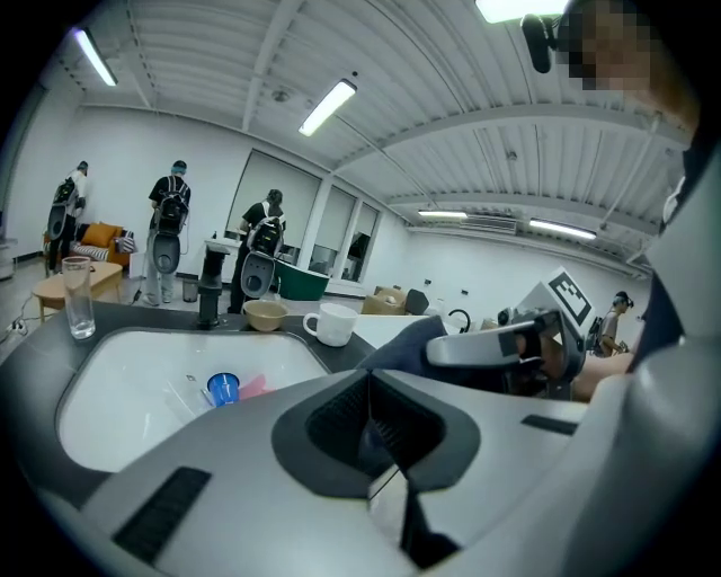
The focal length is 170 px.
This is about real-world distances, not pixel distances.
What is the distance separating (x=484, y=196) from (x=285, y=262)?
4.307 metres

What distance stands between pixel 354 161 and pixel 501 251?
3.901m

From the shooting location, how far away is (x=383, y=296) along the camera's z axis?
3154 millimetres

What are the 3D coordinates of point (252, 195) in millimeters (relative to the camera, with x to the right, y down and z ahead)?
(-2110, -1764, 2693)

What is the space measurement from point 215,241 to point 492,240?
18.931 feet

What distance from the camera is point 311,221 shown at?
3.497m

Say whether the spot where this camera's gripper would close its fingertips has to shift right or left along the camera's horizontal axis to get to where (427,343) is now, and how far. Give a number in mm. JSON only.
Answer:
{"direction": "right", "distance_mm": 50}

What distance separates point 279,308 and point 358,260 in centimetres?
439.8

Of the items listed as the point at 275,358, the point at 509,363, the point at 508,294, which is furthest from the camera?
the point at 508,294

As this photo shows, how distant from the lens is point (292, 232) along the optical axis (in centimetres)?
343.6

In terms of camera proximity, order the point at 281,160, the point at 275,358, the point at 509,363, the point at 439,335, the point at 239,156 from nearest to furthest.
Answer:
the point at 509,363
the point at 439,335
the point at 275,358
the point at 239,156
the point at 281,160

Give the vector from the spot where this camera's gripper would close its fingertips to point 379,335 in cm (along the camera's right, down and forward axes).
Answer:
(10.2, 28.1, 105.6)

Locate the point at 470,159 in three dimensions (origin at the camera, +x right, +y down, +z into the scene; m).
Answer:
(1.554, -1.867, 1.888)

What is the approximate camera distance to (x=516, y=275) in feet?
10.477

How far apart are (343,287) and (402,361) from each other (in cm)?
430.5

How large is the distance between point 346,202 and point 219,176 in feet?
9.250

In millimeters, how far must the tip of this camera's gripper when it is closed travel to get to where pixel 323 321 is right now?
313

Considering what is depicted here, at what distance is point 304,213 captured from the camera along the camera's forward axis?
136.45 inches

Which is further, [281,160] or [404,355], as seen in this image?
[281,160]

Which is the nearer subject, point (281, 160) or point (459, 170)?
point (459, 170)

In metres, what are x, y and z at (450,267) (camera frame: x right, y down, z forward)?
(2.416, -0.559, 4.441)

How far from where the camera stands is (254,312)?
0.412 m

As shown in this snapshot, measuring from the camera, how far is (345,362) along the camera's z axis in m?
0.371

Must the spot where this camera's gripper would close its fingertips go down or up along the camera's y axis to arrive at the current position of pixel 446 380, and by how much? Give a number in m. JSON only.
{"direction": "down", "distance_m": 0.026}

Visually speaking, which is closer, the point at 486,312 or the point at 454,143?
the point at 454,143

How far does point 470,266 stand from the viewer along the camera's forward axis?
13.228ft

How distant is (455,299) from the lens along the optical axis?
426.5cm
